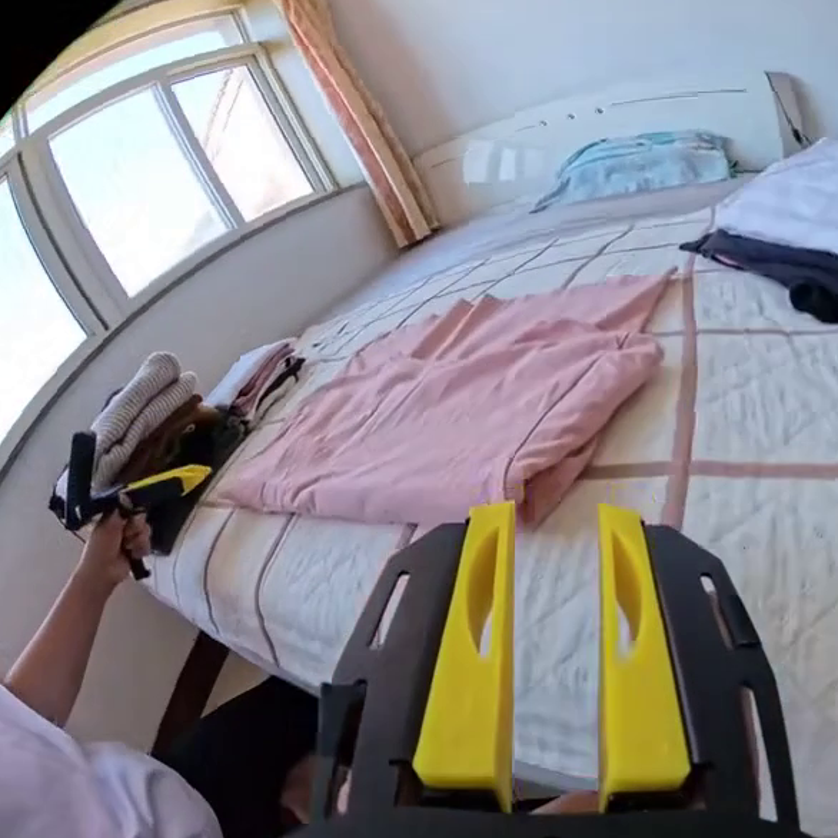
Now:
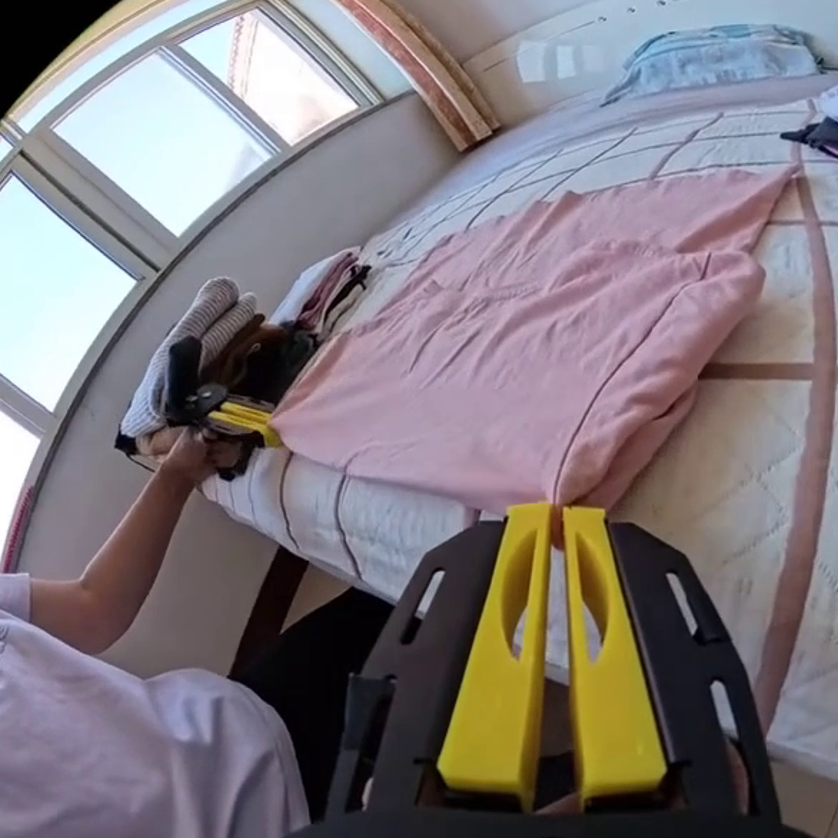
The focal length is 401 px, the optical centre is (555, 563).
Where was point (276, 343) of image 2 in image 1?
[210, 427]
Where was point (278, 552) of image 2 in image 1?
[196, 643]
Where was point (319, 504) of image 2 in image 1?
[242, 588]
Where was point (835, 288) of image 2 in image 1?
[698, 392]
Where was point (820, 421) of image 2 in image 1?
[673, 508]
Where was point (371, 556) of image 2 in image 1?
[288, 643]
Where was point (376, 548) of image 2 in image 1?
[293, 635]
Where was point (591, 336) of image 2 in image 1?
[487, 445]
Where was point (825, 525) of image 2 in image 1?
hidden
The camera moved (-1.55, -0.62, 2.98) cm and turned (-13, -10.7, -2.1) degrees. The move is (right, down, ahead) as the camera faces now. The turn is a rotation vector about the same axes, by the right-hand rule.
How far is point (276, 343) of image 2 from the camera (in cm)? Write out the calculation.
Same point in image 1: (210, 427)
Lens distortion: too large to triangulate
Estimated depth ≈ 49.5 cm
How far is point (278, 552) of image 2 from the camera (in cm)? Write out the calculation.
Same point in image 1: (196, 643)
Lens distortion: too large to triangulate
Estimated depth ≈ 116.7 cm
